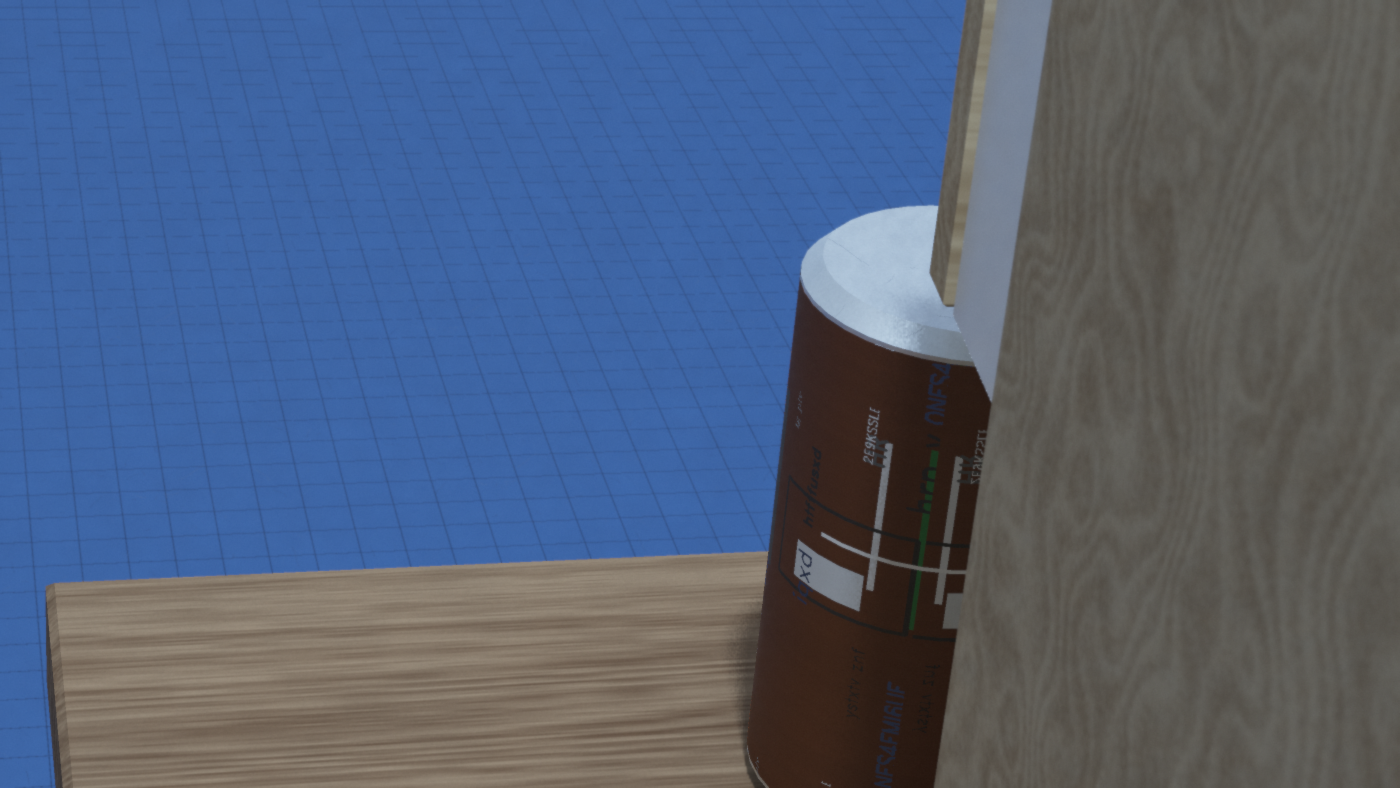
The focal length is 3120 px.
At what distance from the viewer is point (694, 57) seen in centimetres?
315.6

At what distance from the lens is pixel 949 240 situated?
0.527 meters

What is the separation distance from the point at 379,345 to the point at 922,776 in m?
1.936

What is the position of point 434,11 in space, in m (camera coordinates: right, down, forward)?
(-0.272, -0.392, 3.204)

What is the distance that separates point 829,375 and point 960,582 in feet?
0.161

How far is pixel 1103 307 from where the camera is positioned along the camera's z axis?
0.388 m

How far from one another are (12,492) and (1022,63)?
1.892 meters

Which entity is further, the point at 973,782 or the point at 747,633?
the point at 747,633

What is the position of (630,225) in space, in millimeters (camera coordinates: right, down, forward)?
(-62, -151, 2792)

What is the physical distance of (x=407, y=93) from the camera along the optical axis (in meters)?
3.011

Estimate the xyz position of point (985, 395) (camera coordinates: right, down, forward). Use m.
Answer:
(0.055, 0.000, 0.598)

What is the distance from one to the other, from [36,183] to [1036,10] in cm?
237.0

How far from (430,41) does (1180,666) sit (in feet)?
9.259

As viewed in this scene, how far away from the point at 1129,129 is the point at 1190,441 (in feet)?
0.148

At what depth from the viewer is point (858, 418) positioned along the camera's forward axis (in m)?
0.608

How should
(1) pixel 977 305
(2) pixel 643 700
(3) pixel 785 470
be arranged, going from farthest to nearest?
1. (2) pixel 643 700
2. (3) pixel 785 470
3. (1) pixel 977 305

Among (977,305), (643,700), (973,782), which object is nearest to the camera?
(973,782)

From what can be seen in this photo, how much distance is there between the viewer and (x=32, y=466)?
2.329 metres

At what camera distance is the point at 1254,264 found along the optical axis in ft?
1.090

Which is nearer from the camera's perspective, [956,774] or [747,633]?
[956,774]

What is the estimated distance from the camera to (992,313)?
19.91 inches

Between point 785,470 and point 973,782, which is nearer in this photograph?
point 973,782

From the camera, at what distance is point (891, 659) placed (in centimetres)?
62.7
